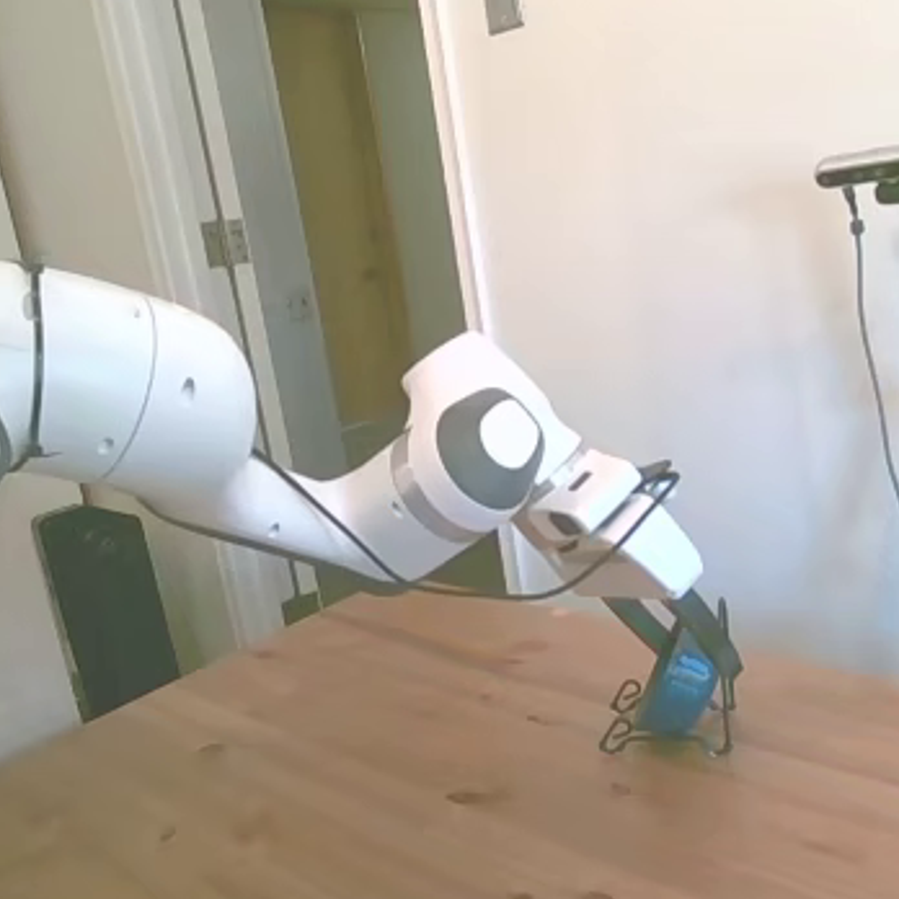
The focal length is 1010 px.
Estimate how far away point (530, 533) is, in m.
0.804
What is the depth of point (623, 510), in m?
0.755
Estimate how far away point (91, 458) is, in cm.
52.0
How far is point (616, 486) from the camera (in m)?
0.751
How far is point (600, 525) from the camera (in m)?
0.746
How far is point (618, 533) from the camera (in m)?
0.743
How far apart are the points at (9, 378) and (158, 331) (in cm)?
7.9
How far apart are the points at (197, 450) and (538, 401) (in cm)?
30.6
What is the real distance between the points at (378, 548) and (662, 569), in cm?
20.8
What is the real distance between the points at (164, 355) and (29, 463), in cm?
8.5
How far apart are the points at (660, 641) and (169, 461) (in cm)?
48.4
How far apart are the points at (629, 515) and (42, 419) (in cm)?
40.4
